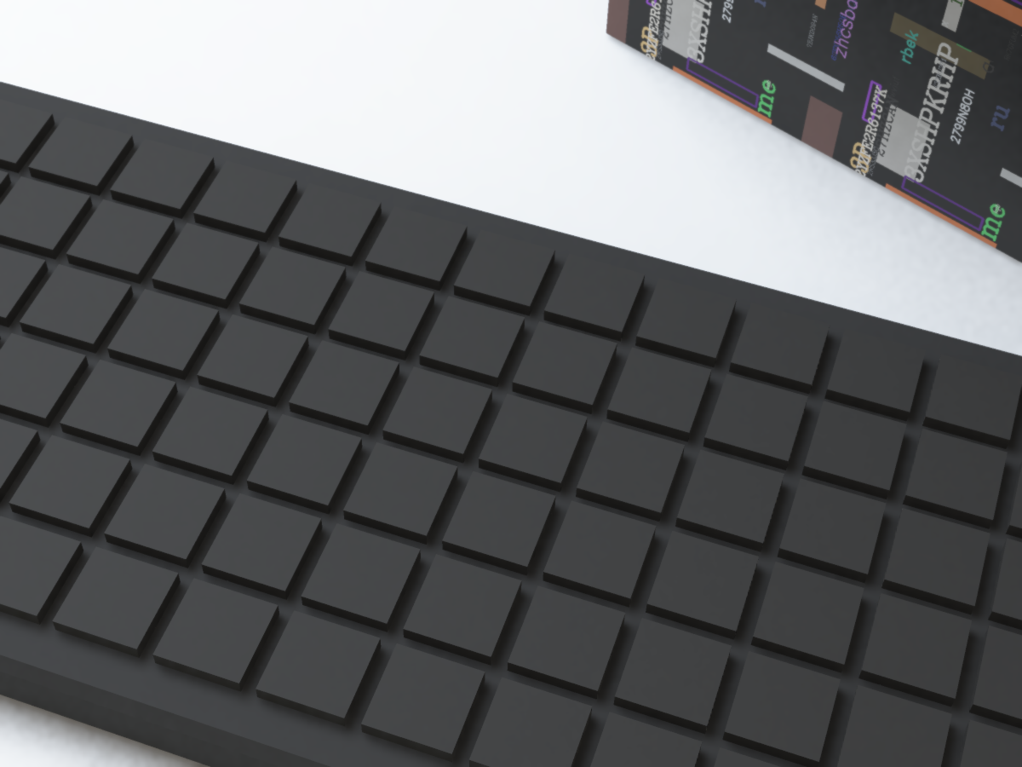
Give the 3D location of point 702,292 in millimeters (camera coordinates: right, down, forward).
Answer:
(38, -18, 345)

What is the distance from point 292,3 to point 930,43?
157mm

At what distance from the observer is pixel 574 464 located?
0.32 m

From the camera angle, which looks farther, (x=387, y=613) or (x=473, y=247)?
(x=473, y=247)

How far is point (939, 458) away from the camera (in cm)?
32.1

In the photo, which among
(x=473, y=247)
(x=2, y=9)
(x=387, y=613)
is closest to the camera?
(x=387, y=613)

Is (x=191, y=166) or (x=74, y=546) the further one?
(x=191, y=166)

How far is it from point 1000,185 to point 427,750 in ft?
0.57

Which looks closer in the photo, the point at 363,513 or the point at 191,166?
the point at 363,513

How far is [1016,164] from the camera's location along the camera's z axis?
357mm

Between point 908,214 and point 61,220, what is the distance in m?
0.18

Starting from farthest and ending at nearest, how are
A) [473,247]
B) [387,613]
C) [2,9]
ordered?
[2,9] > [473,247] > [387,613]

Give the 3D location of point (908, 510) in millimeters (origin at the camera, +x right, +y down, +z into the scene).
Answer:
(72, 23, 314)

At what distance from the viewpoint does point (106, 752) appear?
11.82 inches

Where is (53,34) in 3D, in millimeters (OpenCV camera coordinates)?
(-109, -83, 413)

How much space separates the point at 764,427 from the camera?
0.33 m

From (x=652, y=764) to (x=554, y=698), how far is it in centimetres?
2.0

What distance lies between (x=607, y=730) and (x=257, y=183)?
0.14 m

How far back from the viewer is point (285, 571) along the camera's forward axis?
0.30 m

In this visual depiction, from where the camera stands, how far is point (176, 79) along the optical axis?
405mm

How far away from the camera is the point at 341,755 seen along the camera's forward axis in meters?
0.29

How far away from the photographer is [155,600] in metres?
0.30
